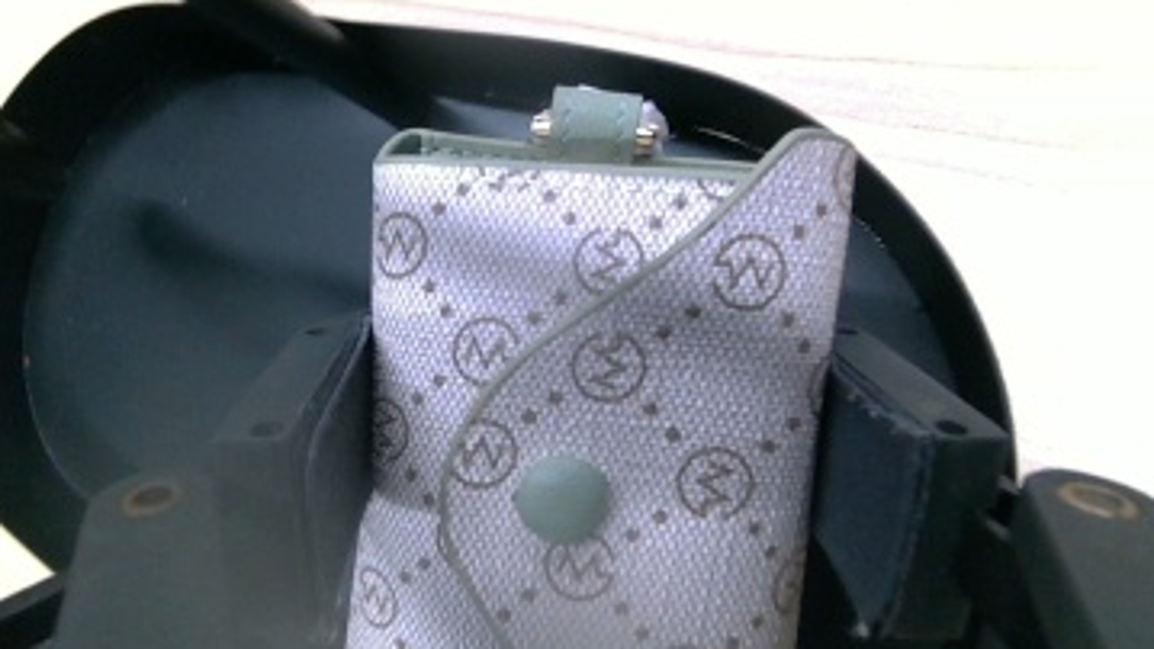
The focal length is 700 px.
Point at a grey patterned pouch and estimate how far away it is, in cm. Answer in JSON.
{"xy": [609, 277], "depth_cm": 7.9}
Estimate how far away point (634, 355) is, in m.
0.078
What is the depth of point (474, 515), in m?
0.083
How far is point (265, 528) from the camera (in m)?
0.068
